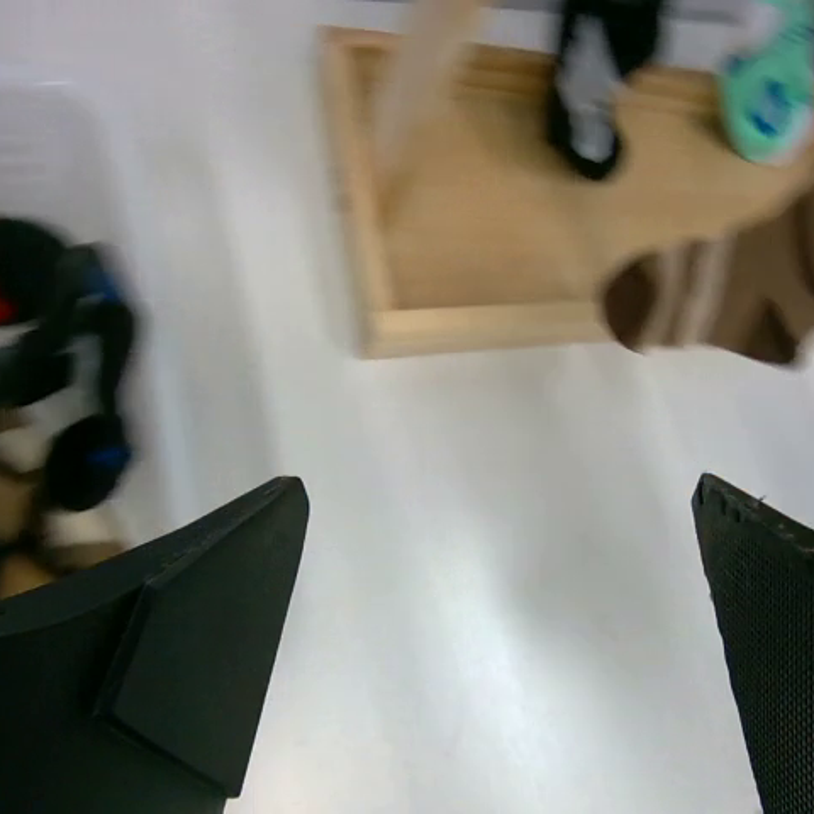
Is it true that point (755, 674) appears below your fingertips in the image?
Yes.
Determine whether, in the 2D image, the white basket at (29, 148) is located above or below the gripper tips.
In the 2D image, the white basket at (29, 148) is above the gripper tips.
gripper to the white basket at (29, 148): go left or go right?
That's left.
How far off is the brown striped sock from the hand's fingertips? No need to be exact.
28 centimeters from the fingertips.
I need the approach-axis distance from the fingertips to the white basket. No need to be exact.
Still 26 centimeters.
